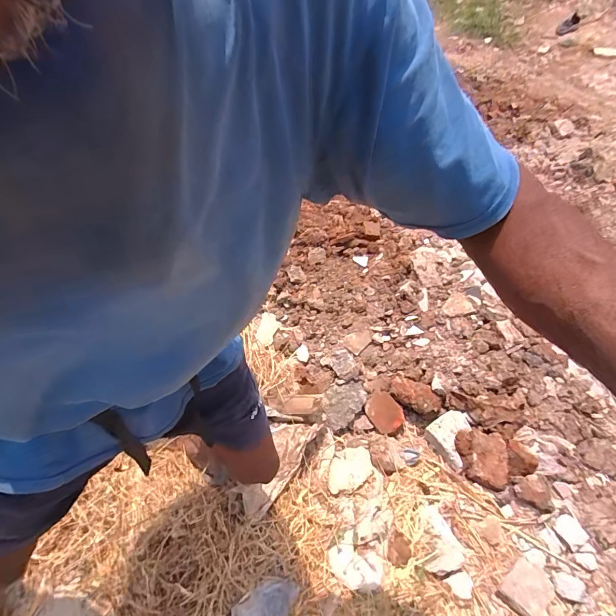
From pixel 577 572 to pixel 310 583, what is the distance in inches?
29.25

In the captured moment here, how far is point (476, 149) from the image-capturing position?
0.256 meters

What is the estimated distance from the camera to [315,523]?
1.043 meters

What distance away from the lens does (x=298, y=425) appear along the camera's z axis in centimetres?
114.7

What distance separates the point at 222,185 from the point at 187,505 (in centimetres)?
101.3

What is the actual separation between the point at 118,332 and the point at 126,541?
953 mm

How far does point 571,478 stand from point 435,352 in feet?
1.839

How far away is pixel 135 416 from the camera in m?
0.475

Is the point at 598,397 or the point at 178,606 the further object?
the point at 598,397

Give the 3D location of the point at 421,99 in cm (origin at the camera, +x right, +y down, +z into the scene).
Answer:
(7.1, -13.0, 23.0)

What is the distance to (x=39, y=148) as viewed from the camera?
14.5 cm

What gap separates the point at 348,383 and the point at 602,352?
115.2 centimetres

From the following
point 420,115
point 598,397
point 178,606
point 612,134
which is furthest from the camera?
point 612,134

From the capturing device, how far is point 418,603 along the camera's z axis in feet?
3.131

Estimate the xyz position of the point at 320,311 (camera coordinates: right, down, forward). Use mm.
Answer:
(51, 14, 1561)

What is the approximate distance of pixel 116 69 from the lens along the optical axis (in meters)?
0.147

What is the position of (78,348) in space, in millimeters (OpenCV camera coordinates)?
(-170, 30, 274)

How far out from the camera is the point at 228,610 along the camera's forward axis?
2.941ft

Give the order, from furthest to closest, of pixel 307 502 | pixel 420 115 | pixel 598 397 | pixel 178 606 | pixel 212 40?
pixel 598 397
pixel 307 502
pixel 178 606
pixel 420 115
pixel 212 40

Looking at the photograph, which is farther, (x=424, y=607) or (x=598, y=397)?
(x=598, y=397)

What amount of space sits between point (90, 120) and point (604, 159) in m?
2.544

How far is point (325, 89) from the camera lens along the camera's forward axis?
0.214 meters
